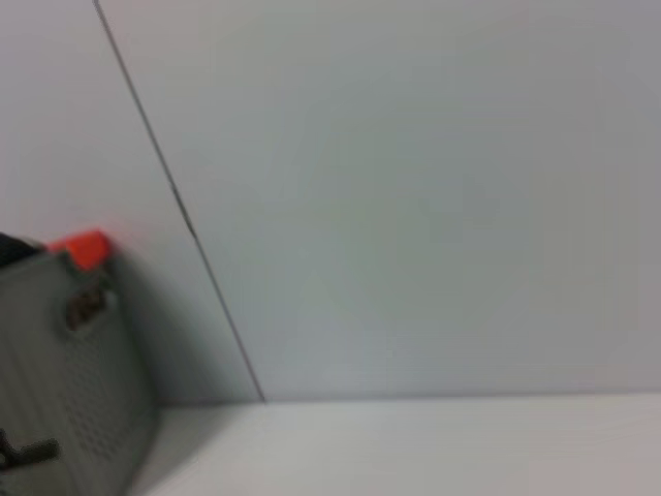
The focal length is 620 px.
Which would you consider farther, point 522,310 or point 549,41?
point 522,310

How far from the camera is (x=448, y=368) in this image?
0.552 m

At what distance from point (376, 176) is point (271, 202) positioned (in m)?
0.103

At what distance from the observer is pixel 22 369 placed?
0.457 meters

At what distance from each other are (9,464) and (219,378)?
0.266 m

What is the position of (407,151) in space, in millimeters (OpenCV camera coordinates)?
(54, -76, 482)

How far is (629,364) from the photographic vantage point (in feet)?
1.602

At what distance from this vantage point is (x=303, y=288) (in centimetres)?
57.6

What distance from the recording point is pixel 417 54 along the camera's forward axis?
1.473ft

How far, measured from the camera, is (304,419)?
0.617 metres

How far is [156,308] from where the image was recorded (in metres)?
0.662

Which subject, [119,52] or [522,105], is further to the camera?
[119,52]

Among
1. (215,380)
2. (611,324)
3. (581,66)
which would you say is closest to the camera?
(581,66)

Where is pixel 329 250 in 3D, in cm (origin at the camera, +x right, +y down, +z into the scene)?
(-0.7, 0.1, 54.7)

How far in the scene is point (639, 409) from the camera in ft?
1.533

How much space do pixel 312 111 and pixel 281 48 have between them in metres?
0.053

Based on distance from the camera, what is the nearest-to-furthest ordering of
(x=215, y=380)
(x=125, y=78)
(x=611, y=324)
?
1. (x=611, y=324)
2. (x=125, y=78)
3. (x=215, y=380)

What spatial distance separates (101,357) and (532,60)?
0.440 m

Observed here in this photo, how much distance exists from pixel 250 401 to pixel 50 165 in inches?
12.64

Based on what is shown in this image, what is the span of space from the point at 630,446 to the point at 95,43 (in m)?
0.536

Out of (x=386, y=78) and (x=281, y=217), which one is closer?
(x=386, y=78)

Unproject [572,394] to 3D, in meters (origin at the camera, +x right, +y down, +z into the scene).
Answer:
(0.192, 0.118, 0.516)

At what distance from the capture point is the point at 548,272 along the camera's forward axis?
48.2cm
